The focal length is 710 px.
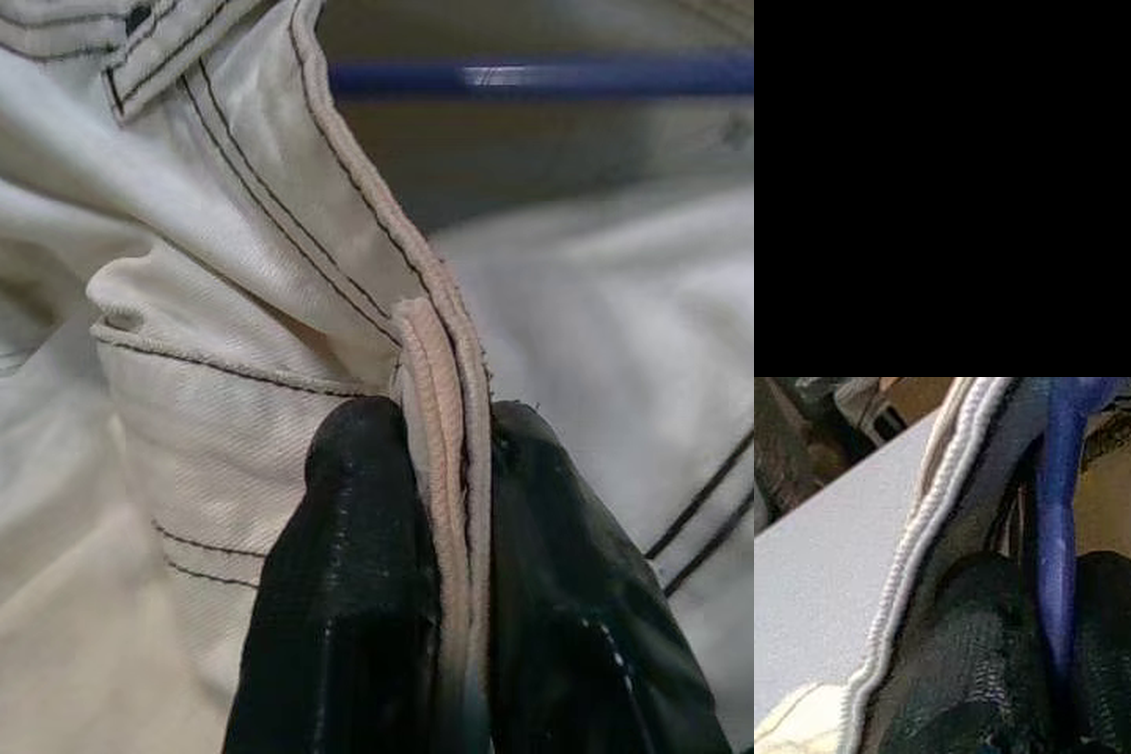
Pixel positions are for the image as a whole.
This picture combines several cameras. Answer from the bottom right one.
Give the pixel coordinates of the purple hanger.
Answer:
[1103, 379]

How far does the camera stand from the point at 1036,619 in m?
0.08

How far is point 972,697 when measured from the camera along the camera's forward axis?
2.55 inches

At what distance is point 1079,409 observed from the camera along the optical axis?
74 millimetres

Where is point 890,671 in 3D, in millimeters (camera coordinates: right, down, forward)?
(-7, 15, 100)

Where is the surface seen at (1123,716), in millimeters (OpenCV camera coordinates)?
(16, 14, 63)

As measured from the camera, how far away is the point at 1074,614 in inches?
3.12

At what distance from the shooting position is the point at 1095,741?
0.06 meters

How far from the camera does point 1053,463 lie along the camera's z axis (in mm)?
80

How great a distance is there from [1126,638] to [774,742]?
14.30 inches

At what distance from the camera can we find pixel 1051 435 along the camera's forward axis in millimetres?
79

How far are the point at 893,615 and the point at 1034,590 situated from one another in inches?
0.87

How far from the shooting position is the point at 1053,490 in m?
0.08
